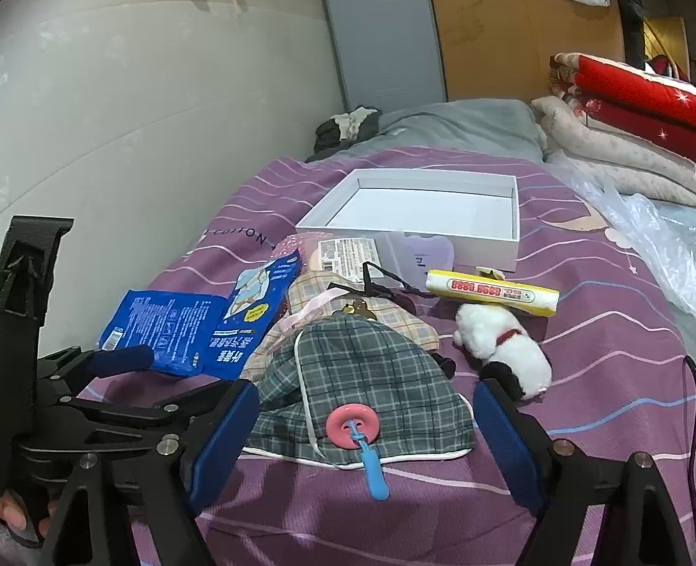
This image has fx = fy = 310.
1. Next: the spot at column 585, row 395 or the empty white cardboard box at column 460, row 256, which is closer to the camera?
spot at column 585, row 395
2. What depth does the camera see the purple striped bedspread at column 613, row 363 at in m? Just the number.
0.160
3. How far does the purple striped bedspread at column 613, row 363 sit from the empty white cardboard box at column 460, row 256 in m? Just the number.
0.191
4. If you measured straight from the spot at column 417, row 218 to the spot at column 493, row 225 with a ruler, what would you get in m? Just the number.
0.107
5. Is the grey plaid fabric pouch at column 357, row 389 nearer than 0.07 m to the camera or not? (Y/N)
N
